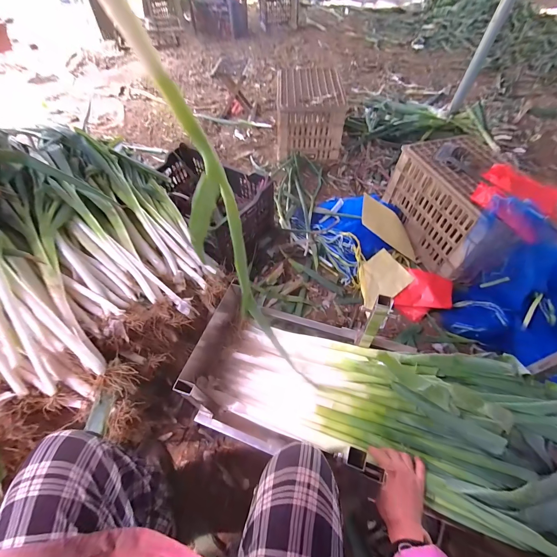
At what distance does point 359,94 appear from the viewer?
1.980 metres

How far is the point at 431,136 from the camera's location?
159.4 centimetres

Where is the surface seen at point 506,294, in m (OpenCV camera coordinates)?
(0.708, 0.051, 0.869)

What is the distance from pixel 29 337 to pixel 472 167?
1.402m

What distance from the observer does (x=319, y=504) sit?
1.118 ft

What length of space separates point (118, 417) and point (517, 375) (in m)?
0.850

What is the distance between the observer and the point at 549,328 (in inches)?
32.91

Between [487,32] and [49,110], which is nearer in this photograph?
[487,32]

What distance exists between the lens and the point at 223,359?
0.685 metres

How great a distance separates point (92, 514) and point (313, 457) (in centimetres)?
30.7

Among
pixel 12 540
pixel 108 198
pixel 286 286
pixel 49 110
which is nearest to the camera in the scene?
pixel 12 540

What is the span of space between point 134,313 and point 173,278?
150 mm

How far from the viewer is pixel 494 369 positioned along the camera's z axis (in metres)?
0.595

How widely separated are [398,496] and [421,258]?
88.9 cm

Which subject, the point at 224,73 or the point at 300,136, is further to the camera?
the point at 224,73

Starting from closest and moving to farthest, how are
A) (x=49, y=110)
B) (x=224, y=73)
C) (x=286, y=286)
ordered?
(x=286, y=286), (x=224, y=73), (x=49, y=110)

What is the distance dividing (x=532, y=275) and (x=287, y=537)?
0.941 metres

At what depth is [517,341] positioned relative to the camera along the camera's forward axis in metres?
0.814

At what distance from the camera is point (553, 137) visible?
5.589ft

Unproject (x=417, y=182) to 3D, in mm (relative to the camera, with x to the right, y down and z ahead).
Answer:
(523, -362, 1056)

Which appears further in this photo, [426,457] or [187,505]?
[187,505]

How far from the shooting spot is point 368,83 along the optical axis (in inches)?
83.14

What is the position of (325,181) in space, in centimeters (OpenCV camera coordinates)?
(24.2, -49.5, 142.9)
